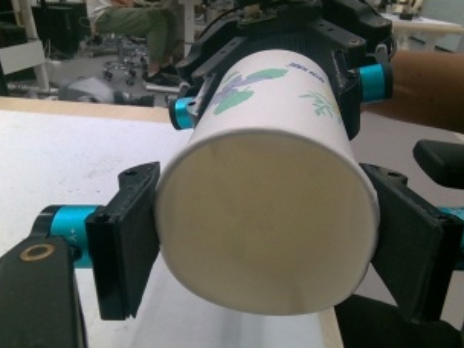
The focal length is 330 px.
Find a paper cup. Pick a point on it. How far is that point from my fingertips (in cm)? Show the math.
Where the fingertips would meet: at (257, 204), depth: about 11.4 cm
Paper cup: at (267, 211), depth: about 8.4 cm
Forward = object depth - fingertip depth = 8.4 - 11.4 = -3.0 cm
Right of the fingertips: about 0.0 cm
Down from the fingertips: about 0.0 cm
Distance = sqrt(forward^2 + right^2 + down^2) = sqrt((-3.0)^2 + 0.0^2 + 0.0^2) = 3.0 cm
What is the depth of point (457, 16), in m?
3.528
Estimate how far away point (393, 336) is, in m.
0.321
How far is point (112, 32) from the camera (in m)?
2.634
